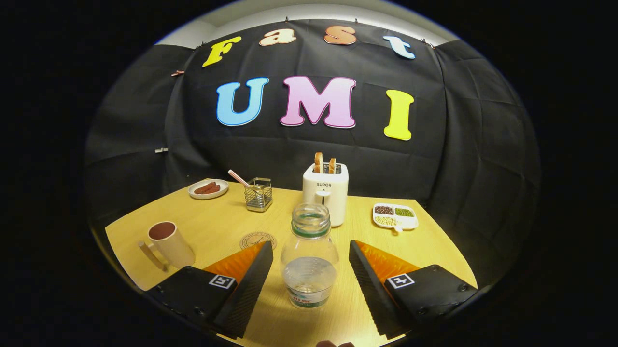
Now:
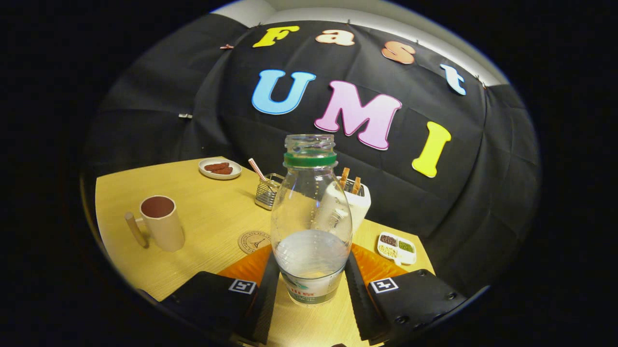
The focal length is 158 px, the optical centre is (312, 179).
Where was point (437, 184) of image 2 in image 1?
[416, 145]
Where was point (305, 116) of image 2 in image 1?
[270, 118]
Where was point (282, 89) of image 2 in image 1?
[242, 99]
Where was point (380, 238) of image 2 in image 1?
[374, 210]
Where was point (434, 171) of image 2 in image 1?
[408, 133]
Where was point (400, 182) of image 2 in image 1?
[379, 152]
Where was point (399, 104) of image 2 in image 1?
[353, 82]
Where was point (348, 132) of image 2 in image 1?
[314, 120]
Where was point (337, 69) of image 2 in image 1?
[287, 66]
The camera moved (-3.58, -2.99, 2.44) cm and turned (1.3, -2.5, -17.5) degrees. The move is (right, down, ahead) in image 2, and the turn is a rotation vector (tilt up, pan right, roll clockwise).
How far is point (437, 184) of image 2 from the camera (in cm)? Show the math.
In image 1: (416, 145)
Lens distortion: too large to triangulate
Estimated depth ≈ 60.8 cm
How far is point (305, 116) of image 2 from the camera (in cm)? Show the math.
In image 1: (270, 118)
Lens distortion: too large to triangulate
Estimated depth ≈ 68.2 cm
